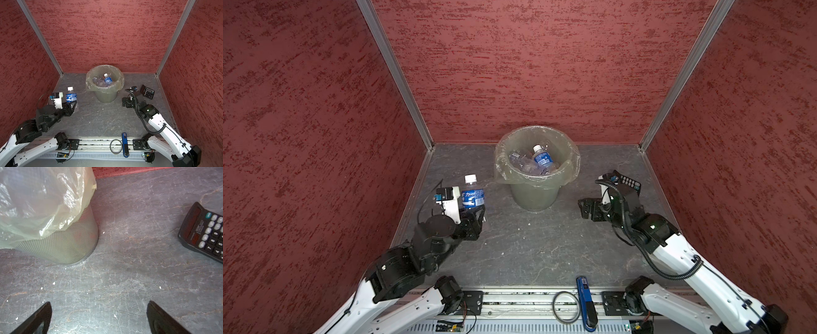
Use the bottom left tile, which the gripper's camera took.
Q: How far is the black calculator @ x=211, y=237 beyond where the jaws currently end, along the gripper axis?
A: 17.9 cm.
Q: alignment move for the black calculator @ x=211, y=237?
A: Right by 28.8 cm, up by 0.7 cm.
